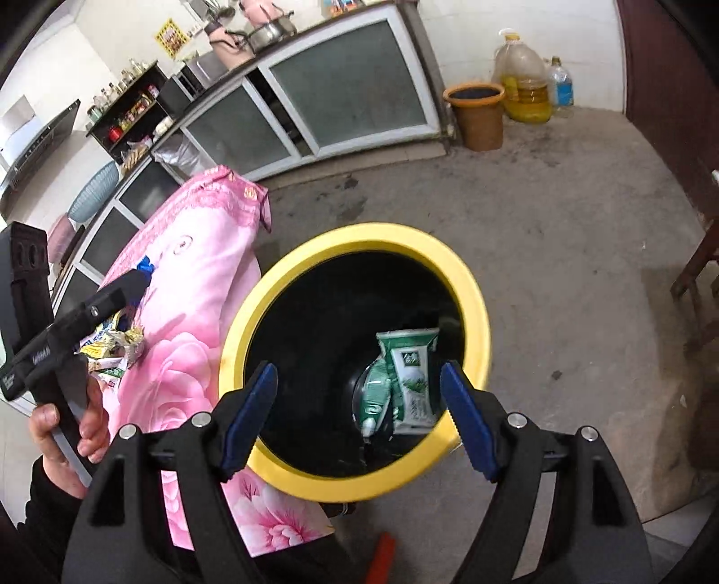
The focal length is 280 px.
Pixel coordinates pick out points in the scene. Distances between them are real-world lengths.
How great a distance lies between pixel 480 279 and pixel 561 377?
1.175 feet

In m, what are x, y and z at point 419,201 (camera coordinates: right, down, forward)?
(0.227, -0.343, 0.993)

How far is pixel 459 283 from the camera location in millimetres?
213

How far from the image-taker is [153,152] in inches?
51.90

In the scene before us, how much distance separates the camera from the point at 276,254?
117.7 cm

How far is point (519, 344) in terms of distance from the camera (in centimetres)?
59.5

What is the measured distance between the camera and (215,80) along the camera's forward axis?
3.693 feet

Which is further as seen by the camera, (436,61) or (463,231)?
(436,61)

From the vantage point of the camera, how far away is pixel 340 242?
0.994 ft

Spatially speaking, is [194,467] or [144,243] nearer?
[194,467]

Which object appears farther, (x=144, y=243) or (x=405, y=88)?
(x=405, y=88)

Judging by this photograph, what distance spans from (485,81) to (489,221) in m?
0.99

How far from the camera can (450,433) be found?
0.502 ft

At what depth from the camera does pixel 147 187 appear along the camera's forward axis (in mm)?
1389

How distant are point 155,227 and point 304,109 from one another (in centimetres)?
82.4

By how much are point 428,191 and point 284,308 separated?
34.11 inches

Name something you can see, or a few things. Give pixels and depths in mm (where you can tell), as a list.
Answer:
- wrappers [405, 382]
- pink cloth [193, 306]: 302 mm

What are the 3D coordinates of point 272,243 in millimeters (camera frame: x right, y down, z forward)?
(-409, -227, 1237)
